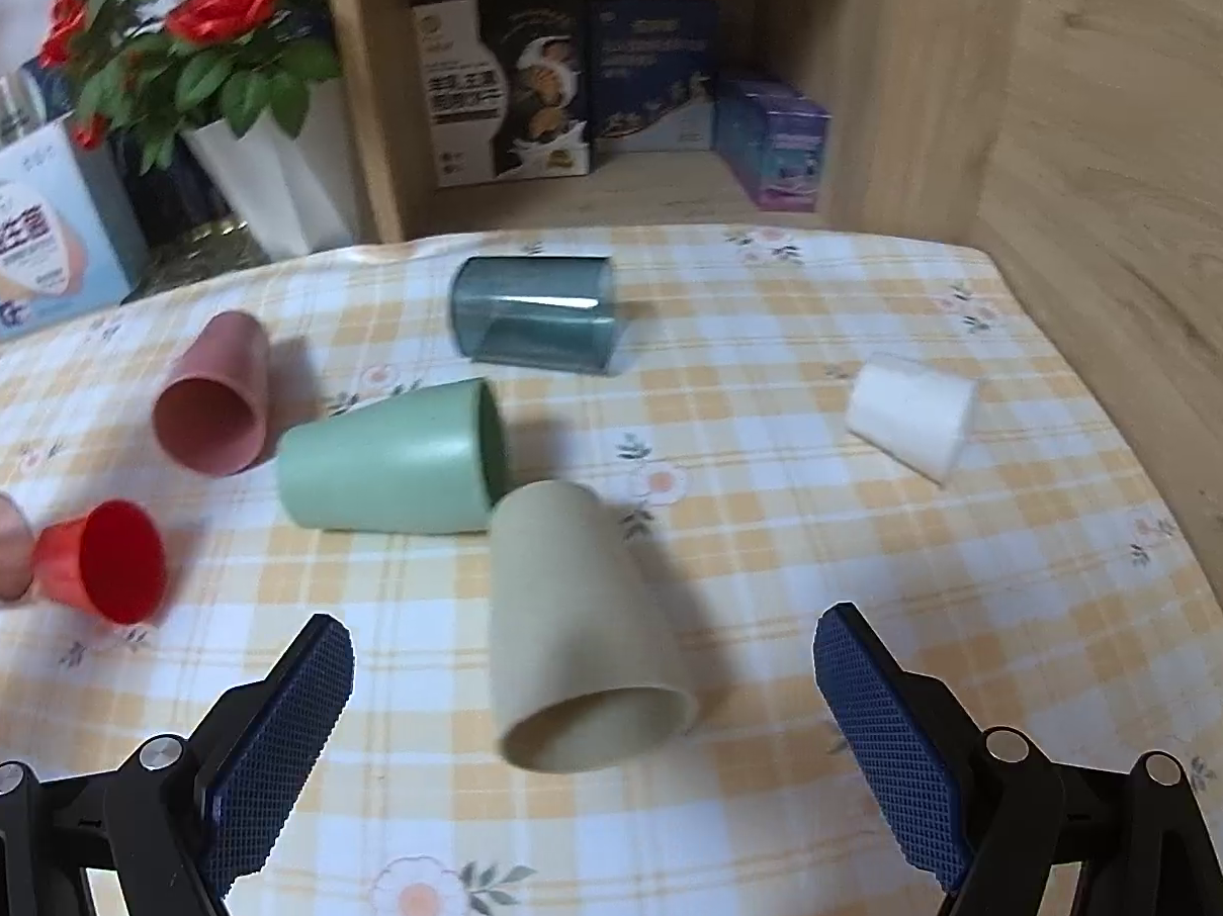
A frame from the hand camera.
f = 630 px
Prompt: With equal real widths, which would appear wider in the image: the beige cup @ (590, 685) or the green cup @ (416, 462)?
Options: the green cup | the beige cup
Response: the beige cup

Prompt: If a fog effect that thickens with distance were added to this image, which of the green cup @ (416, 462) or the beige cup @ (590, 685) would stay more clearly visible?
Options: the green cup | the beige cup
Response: the beige cup

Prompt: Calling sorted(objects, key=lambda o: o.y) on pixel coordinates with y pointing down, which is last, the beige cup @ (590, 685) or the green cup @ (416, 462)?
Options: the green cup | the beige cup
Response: the beige cup

